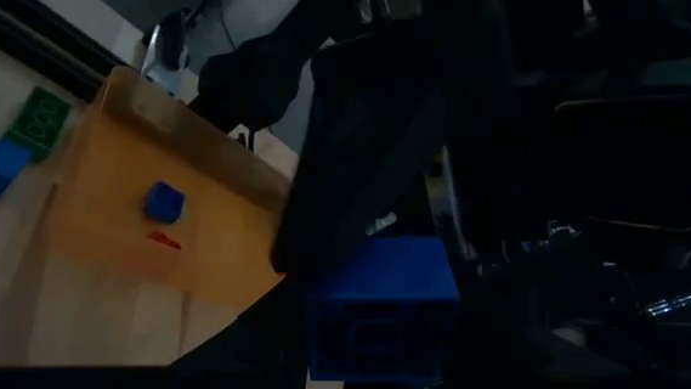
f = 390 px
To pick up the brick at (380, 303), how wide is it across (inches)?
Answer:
1.3 in
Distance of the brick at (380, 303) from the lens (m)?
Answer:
0.080 m
